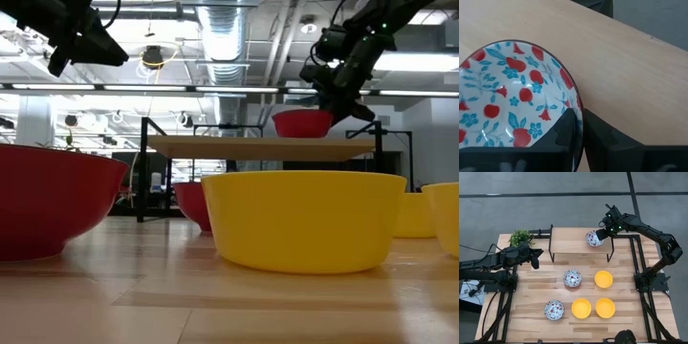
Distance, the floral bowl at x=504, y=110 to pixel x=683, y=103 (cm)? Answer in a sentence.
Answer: The distance from the floral bowl at x=504, y=110 to pixel x=683, y=103 is 14.7 cm.
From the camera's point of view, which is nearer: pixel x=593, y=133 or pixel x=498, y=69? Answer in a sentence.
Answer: Comparing how far pixel x=593, y=133 and pixel x=498, y=69 are from the camera, the nearer is pixel x=593, y=133.
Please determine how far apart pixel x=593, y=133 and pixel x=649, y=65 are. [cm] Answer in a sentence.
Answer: The estimated distance from pixel x=649, y=65 to pixel x=593, y=133 is 8.8 cm.
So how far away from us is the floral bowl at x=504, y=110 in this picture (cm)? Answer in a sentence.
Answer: The image puts the floral bowl at x=504, y=110 at a depth of 13.4 cm.
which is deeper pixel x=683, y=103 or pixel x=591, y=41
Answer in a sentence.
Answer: Of pixel x=683, y=103 and pixel x=591, y=41, the one farther from the camera is pixel x=591, y=41.
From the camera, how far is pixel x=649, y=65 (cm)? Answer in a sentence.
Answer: In camera coordinates, pixel x=649, y=65 has a depth of 13.3 cm.
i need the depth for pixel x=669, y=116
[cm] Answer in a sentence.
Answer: Measured from the camera, pixel x=669, y=116 is 12.5 cm away.
